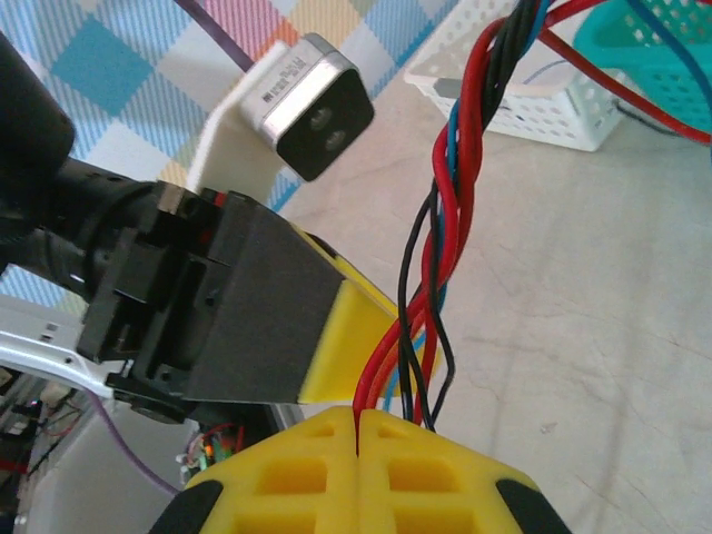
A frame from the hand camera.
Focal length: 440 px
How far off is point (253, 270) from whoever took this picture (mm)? around 122 mm
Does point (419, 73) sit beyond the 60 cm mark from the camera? nope
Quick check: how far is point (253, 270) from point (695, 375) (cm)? around 26.1 cm
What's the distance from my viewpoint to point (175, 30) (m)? around 0.573 m
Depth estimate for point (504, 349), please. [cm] around 32.8 cm
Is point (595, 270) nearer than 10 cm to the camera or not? nope
